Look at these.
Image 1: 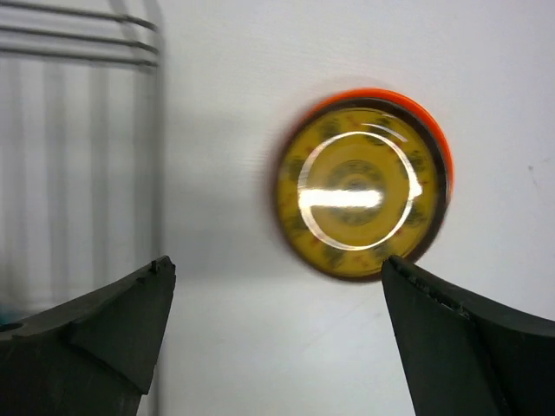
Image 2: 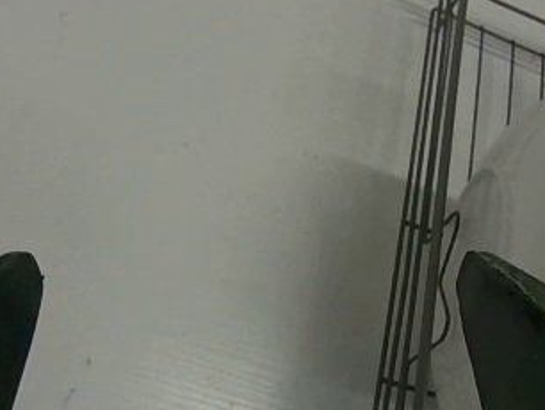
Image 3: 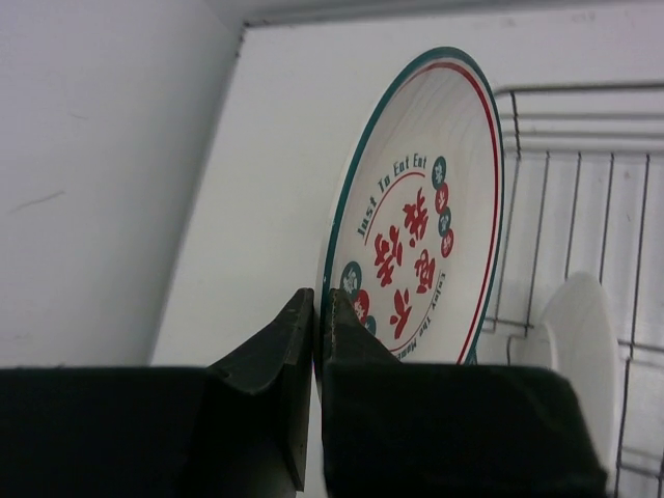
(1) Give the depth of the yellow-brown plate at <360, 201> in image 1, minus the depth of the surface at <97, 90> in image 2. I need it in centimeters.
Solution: -15.3 centimeters.
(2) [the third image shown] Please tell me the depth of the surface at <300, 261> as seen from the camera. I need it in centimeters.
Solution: 54.1 centimeters.
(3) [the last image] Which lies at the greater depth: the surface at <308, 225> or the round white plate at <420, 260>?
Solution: The surface at <308, 225>.
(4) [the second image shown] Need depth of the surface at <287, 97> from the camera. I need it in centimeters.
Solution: 49.2 centimeters.
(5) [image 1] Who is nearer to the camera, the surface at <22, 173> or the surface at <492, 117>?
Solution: The surface at <22, 173>.
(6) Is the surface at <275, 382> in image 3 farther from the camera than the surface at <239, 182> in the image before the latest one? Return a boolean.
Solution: False
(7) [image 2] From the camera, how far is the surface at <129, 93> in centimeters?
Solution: 45.4 centimeters.
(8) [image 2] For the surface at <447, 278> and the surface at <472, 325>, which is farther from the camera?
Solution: The surface at <447, 278>.
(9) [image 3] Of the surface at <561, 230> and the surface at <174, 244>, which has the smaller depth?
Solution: The surface at <561, 230>.
